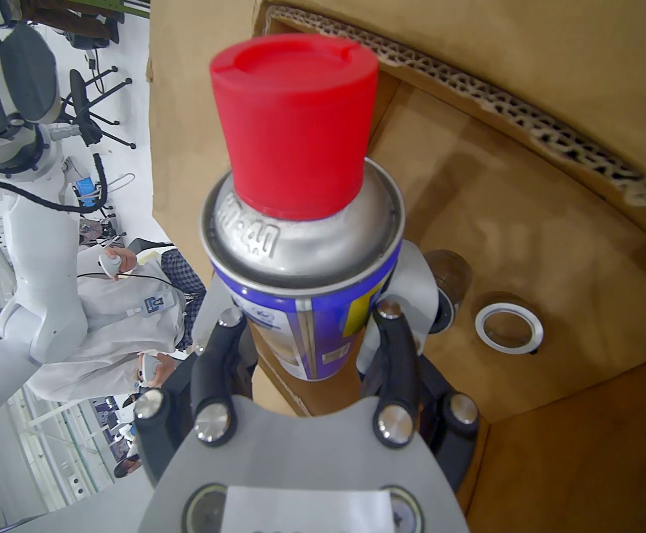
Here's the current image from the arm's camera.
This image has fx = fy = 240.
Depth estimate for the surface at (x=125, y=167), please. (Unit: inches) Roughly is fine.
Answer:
98 inches.
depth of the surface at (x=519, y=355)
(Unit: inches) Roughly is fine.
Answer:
8 inches.
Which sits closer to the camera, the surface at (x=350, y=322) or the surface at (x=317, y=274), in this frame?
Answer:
The surface at (x=317, y=274).
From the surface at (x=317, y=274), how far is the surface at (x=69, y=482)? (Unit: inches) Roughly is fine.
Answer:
214 inches.
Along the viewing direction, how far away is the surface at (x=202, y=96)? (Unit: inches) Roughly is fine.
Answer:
6 inches.
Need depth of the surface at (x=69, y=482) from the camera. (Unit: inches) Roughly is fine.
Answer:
114 inches.
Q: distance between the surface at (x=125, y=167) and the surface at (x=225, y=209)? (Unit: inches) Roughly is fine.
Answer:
128 inches.
